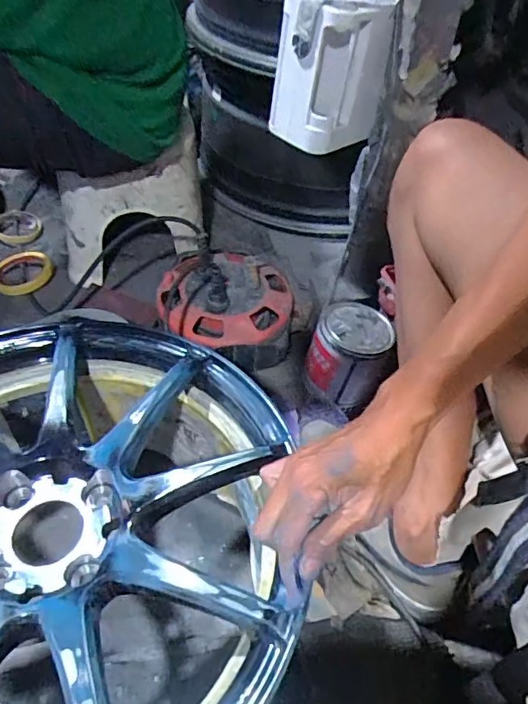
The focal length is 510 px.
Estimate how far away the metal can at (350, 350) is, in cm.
74.2
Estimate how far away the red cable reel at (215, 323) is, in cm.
78.5
